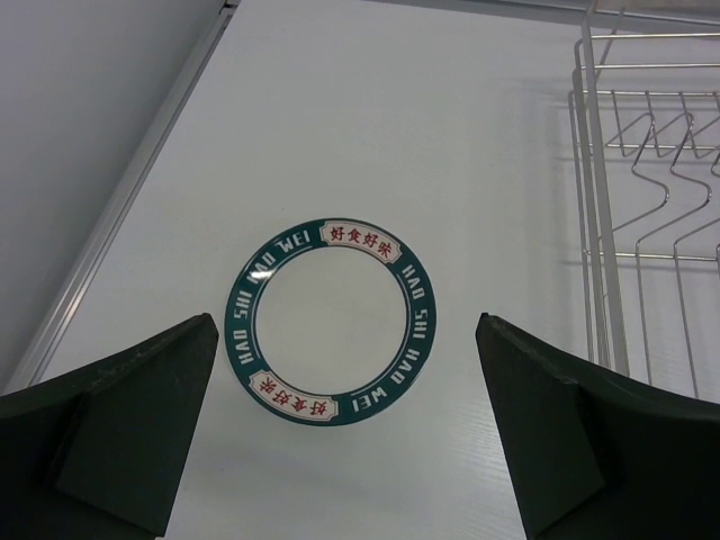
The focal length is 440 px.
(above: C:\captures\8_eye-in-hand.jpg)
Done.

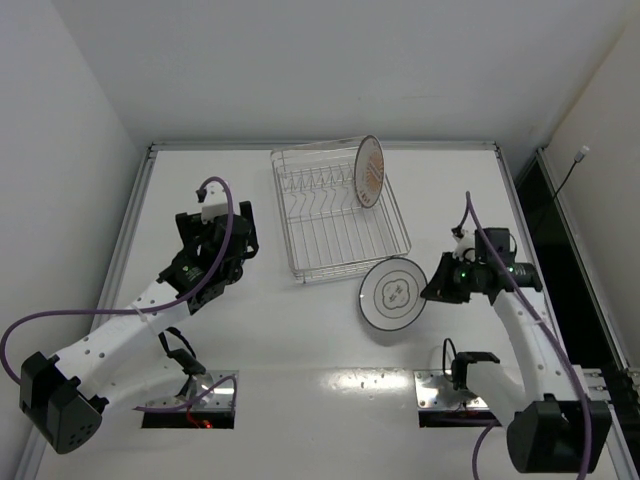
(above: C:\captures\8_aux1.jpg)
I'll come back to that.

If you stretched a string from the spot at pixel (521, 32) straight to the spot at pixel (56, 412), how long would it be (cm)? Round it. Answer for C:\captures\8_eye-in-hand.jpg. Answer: Best guess: 56 cm.
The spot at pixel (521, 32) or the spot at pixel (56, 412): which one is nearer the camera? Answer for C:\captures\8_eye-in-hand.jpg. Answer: The spot at pixel (56, 412), by the look of it.
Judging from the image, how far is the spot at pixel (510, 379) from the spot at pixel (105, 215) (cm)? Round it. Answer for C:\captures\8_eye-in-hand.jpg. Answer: That's roughly 48 cm.
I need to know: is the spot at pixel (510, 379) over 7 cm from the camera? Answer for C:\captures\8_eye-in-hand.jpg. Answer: Yes.
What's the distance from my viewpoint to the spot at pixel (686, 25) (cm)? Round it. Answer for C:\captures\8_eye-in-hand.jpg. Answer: Estimated at 48 cm.
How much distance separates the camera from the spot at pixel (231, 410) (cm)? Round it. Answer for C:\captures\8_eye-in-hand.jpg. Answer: Close to 37 cm.
